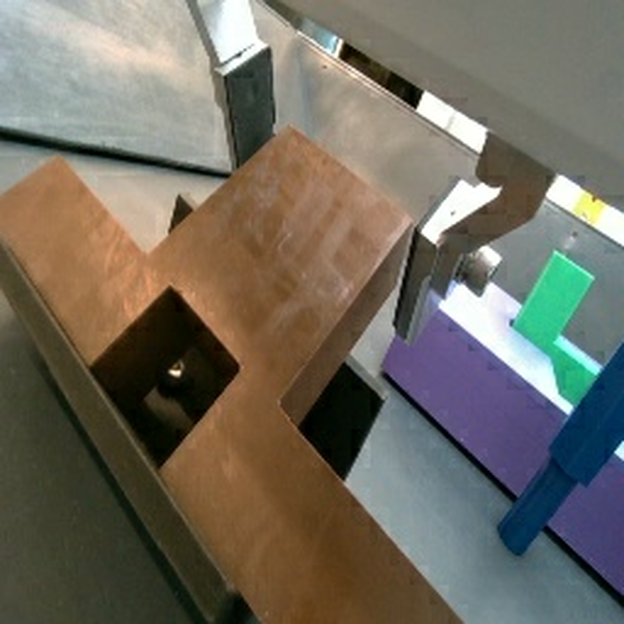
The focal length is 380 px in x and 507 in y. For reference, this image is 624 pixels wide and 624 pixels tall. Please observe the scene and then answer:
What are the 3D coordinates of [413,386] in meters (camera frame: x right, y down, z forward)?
(0.074, 0.038, 0.259)

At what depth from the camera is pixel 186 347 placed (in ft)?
0.47

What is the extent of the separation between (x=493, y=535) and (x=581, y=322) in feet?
1.17

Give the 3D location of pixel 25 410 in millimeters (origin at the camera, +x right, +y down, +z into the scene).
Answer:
(-95, 25, 128)

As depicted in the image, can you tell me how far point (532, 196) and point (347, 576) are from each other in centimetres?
7.8

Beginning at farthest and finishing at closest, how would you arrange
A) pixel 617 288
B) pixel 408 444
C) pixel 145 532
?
pixel 617 288 > pixel 408 444 > pixel 145 532

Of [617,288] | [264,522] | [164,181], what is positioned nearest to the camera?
[264,522]

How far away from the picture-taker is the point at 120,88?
31.4cm

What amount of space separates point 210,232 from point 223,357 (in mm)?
34

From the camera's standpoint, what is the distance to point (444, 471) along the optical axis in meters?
0.22

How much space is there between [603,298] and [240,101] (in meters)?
0.49

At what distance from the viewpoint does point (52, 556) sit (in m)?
0.10

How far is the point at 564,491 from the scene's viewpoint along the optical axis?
0.19m

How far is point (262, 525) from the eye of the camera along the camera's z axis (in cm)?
9.2

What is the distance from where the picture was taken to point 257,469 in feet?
0.32

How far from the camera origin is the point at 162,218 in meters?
0.28

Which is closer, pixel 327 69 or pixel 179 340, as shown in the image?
pixel 179 340

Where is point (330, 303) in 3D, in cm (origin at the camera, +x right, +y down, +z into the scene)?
(0.8, -0.2, 12.0)

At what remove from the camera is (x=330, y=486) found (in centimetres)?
9.6

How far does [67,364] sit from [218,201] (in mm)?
65

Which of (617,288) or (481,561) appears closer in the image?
(481,561)

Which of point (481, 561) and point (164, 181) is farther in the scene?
point (164, 181)

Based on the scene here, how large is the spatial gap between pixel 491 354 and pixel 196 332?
0.18 metres
